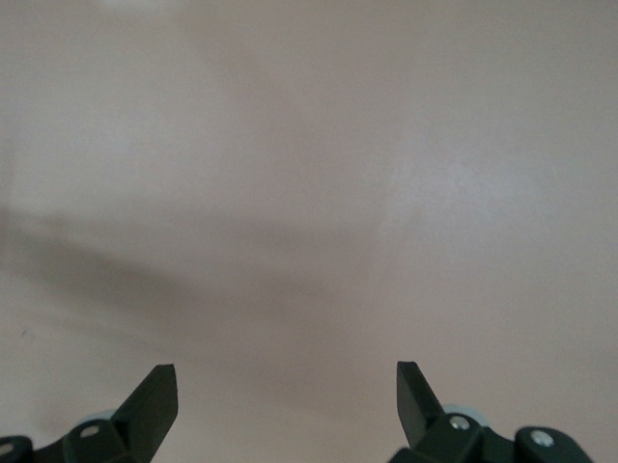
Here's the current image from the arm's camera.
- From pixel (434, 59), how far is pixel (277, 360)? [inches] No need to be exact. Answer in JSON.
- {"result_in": 20}
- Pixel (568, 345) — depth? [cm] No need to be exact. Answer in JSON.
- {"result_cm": 52}
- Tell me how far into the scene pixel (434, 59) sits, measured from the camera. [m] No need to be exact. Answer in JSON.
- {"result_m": 0.52}
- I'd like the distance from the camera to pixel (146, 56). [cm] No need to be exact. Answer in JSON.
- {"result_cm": 59}
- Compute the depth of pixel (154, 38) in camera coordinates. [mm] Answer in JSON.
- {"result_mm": 589}
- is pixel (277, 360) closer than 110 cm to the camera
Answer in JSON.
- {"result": true}
